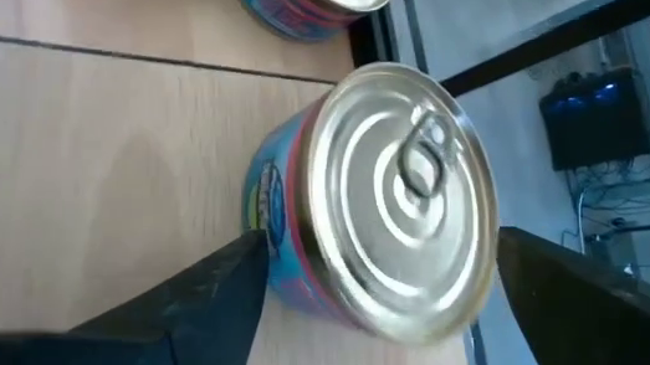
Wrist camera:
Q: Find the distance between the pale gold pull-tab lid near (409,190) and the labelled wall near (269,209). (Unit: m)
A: My estimate is 0.041 m.
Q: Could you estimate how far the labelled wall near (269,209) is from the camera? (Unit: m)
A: The labelled wall near (269,209) sits about 0.117 m away.
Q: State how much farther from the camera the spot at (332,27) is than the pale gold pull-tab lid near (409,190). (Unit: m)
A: Estimated 0.089 m.
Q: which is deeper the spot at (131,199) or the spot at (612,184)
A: The spot at (612,184), by depth.
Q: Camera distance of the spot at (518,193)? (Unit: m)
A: The camera is 2.092 m from the spot at (518,193).
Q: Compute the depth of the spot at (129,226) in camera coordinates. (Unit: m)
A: About 0.115 m from the camera.
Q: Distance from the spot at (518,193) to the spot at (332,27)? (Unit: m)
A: approx 2.144 m
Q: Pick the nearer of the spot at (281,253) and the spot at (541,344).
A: The spot at (541,344) is nearer.
